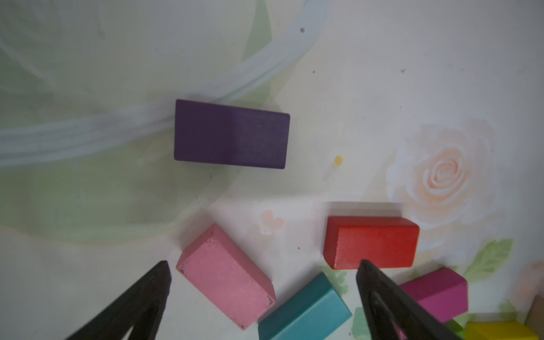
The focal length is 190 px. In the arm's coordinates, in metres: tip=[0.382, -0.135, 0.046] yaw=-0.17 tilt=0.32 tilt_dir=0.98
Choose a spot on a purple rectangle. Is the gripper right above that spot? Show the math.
Purple rectangle: pixel (231, 133)
Going straight down, the gripper lands at: (259, 235)
Gap right in the image: about -0.015 m
Gap up in the image: about 0.064 m
Image right, in the arm's axes = (cos(yaw), sin(yaw)) = (cos(-0.17), sin(-0.17)) = (0.986, -0.169)
Image up, in the arm's axes = (-sin(yaw), cos(yaw)) = (0.169, 0.986)
Move = gap right * image right + gap up * image up = -0.015 * (0.986, -0.169) + 0.064 * (0.169, 0.986) = (-0.004, 0.066) m
New position = tip + move = (0.382, -0.135) + (-0.004, 0.066) = (0.378, -0.069) m
Length of the move = sqrt((-0.004)^2 + 0.066^2) = 0.066 m
Lined up (within 0.02 m)? 0.066 >= 0.02, so no
